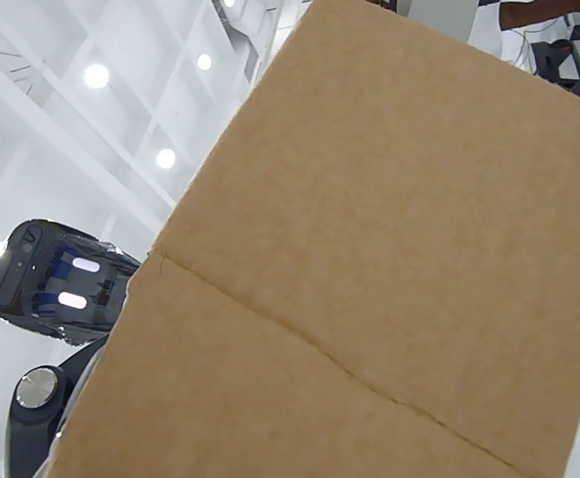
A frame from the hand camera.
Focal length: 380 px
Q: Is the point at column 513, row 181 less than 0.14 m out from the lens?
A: yes
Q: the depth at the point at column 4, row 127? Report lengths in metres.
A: roughly 3.70 m
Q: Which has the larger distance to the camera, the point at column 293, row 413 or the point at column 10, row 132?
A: the point at column 10, row 132
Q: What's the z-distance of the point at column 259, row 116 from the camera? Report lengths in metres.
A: roughly 0.08 m
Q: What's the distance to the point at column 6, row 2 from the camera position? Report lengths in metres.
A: roughly 3.42 m
